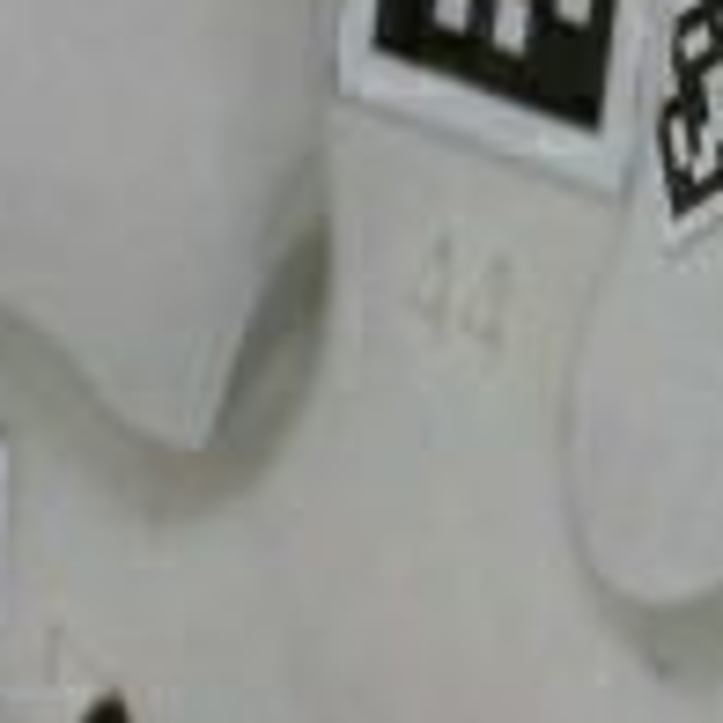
Camera distance of the surface at [343, 313]?

9.8 cm

From this vantage point, how far off is the surface at [114, 11]?

20.6 cm

Identify whichever of the surface at [645, 409] and the surface at [210, 711] lies farther from the camera.

the surface at [645, 409]

Out of the surface at [114, 571] and the surface at [33, 77], which one is the farther away?

the surface at [33, 77]

Distance of the surface at [47, 276] from the lens?

21.2 cm

